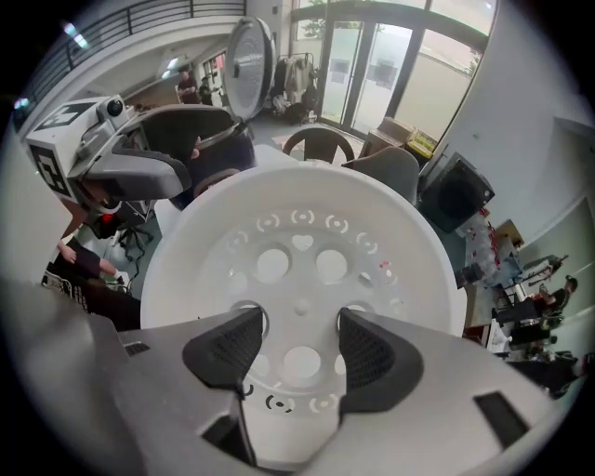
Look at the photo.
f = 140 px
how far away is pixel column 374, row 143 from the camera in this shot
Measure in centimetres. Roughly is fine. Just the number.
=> 181
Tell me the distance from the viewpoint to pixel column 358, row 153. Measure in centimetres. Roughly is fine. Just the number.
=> 231
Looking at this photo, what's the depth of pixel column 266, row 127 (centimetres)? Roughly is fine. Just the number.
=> 279
